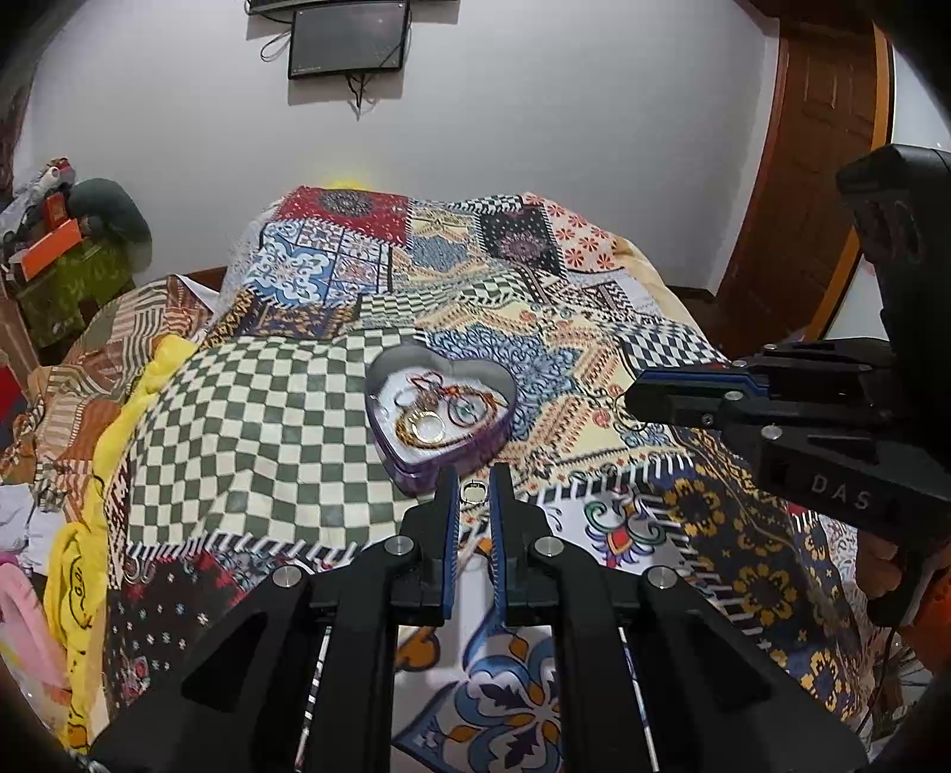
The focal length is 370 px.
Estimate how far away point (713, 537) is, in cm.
16.0
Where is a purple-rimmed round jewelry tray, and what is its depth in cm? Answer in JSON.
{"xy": [414, 478], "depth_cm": 20.2}
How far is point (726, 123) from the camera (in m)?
1.184
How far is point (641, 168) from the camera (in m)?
1.345
